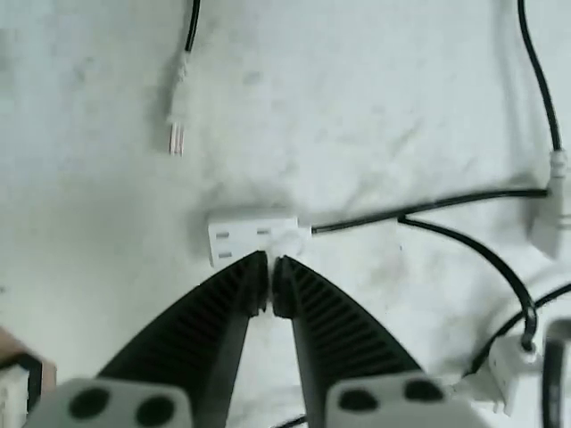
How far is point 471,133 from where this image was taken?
0.743 ft

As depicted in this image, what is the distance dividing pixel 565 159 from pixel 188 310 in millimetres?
215

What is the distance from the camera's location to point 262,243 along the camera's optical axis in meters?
0.231

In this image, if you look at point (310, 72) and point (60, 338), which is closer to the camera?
point (310, 72)

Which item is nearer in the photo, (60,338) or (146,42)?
(146,42)

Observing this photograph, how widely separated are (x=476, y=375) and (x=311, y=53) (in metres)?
0.221

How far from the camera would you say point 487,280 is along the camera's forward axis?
24.5 centimetres

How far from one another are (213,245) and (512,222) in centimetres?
17.4

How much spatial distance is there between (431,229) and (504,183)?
0.048 metres

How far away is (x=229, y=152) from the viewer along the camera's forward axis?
22.9 centimetres

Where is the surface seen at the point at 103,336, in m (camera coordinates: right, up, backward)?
(-0.110, -0.080, -0.253)

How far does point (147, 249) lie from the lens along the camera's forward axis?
240 mm

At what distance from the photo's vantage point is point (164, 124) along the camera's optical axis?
0.745ft

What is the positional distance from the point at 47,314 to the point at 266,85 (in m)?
0.191

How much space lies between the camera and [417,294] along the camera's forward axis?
24.7 centimetres

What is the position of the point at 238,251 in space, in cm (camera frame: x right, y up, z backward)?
(-2.4, -2.5, -23.1)

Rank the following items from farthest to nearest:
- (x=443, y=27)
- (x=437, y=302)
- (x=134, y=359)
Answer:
(x=437, y=302) → (x=443, y=27) → (x=134, y=359)

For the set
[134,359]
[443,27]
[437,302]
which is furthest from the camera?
[437,302]

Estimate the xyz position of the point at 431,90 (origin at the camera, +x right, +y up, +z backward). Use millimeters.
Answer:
(82, 64, -222)

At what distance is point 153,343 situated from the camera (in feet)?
0.303

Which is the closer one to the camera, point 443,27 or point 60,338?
point 443,27

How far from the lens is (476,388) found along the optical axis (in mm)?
251

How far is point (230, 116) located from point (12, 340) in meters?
0.195
